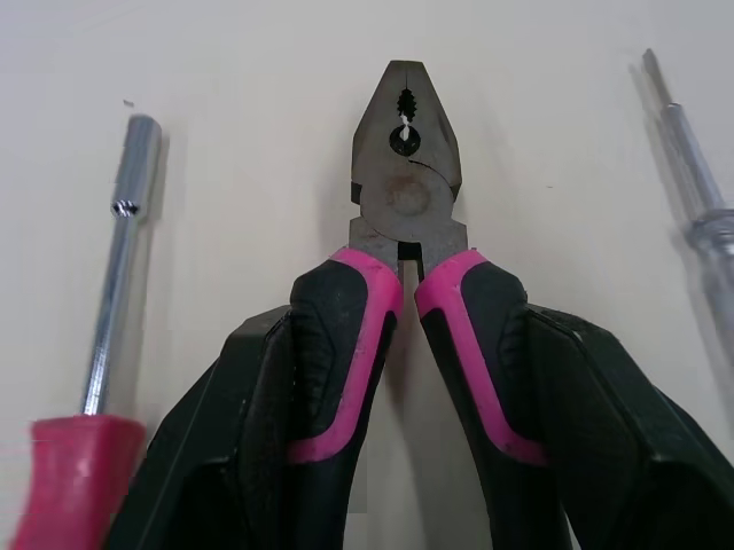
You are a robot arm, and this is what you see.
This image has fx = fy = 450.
[request] please estimate depth for the pliers at column 405, row 173
[m]
[reply] 0.110 meters
[request] please estimate depth for the red-handled driver at column 108, row 288
[m]
[reply] 0.117 meters
[request] please estimate depth for the point at column 202, row 188
[m]
[reply] 0.134 meters
[request] please estimate depth for the point at column 645, row 433
[m]
[reply] 0.058 meters
[request] please estimate depth for the point at column 642, row 67
[m]
[reply] 0.149 meters
[request] please estimate depth for the point at column 334, row 372
[m]
[reply] 0.083 meters
[request] How far away from the viewer does the point at column 375, row 331 sit? [m]
[reply] 0.090 meters
[request] How far do you reckon the pliers at column 405, row 173 is from the red-handled driver at column 108, row 288? [m]
[reply] 0.082 meters
